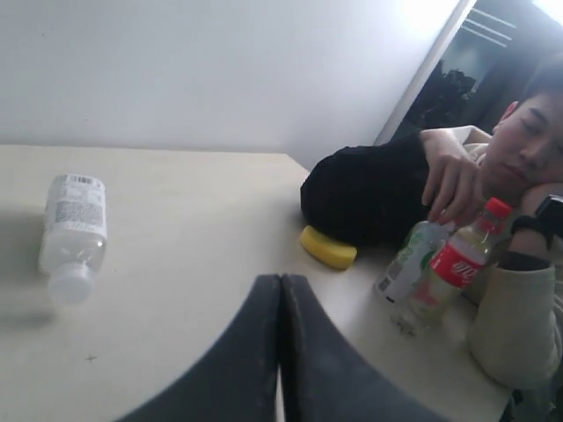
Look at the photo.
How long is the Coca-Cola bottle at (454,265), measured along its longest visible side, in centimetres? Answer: 24.8 cm
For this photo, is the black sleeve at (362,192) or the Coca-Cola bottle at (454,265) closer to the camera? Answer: the Coca-Cola bottle
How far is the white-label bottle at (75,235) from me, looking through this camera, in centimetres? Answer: 45.0 cm
